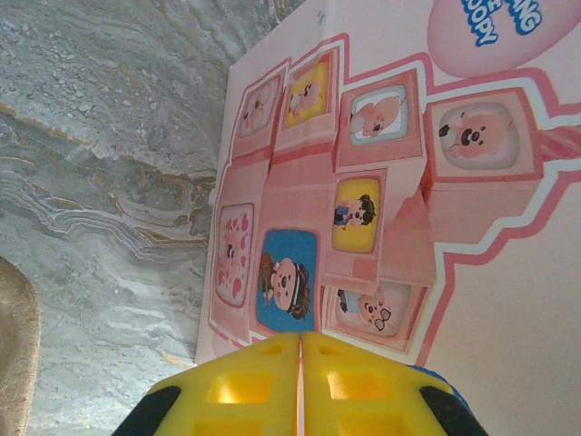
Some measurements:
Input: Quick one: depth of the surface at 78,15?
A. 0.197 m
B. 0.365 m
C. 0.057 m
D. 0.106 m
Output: A.
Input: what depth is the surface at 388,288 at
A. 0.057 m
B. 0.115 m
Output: B.
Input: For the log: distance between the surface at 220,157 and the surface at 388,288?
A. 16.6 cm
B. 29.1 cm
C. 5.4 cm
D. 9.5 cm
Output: A.
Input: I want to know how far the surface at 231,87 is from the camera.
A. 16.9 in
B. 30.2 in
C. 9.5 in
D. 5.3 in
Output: C.
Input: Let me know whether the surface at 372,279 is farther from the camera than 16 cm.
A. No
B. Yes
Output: A.
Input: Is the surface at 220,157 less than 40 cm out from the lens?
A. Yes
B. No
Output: A.
